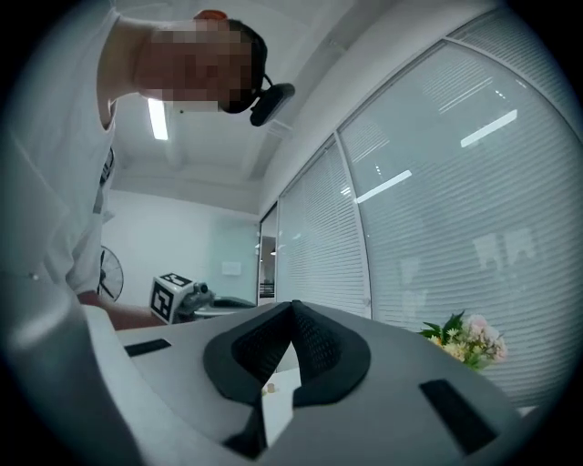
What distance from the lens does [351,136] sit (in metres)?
0.78

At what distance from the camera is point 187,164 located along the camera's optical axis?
2.23m

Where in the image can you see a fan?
(109, 270)

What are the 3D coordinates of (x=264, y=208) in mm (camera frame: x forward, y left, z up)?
(2286, 476, 389)

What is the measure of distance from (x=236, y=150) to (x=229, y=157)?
0.23 meters

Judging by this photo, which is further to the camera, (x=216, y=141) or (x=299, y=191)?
(x=216, y=141)

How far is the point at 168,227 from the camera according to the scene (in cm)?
180.6

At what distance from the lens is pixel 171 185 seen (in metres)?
2.00

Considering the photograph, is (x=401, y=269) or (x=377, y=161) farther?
(x=377, y=161)

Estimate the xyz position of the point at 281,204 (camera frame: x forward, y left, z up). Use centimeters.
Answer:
(167.9, 13.4, 34.1)

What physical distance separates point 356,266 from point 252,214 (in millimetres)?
2243

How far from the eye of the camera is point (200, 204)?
215.9cm

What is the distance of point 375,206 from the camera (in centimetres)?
59.8

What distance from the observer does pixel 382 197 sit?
572 millimetres

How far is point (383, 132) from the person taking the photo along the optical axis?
562 millimetres

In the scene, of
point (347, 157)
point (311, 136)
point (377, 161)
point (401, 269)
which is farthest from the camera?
point (311, 136)

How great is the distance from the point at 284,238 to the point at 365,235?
3.062 ft

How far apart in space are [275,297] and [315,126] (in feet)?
6.12
